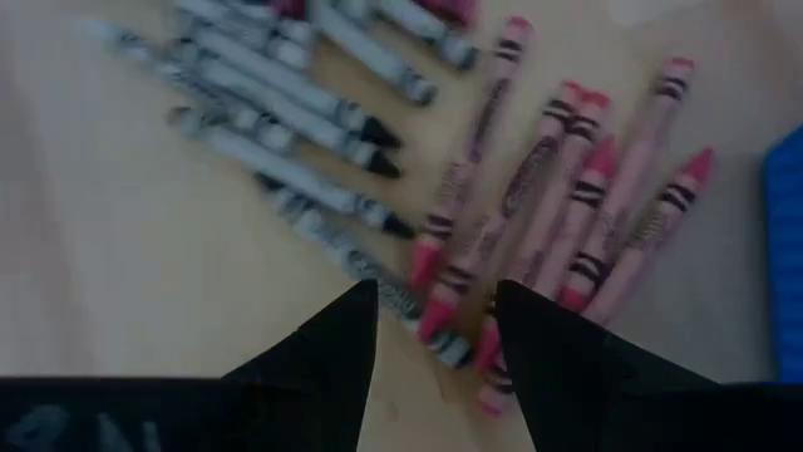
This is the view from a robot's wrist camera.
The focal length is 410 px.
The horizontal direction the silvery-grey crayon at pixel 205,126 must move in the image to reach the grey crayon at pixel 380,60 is right.
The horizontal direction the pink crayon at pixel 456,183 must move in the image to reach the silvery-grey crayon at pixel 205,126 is left.
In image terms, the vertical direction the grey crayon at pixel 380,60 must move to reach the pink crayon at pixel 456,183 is down.
